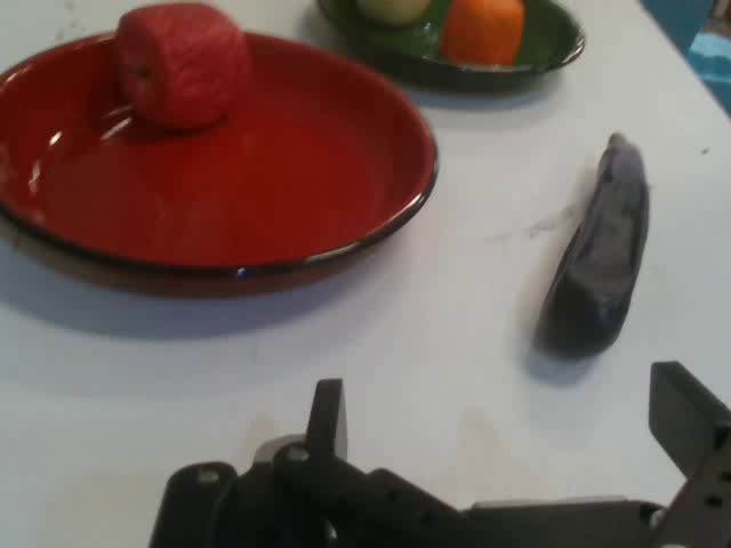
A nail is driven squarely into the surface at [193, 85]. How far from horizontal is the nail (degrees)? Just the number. 5
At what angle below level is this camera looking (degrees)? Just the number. 42
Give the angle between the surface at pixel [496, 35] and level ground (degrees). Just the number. 86
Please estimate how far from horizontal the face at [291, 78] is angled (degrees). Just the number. 50
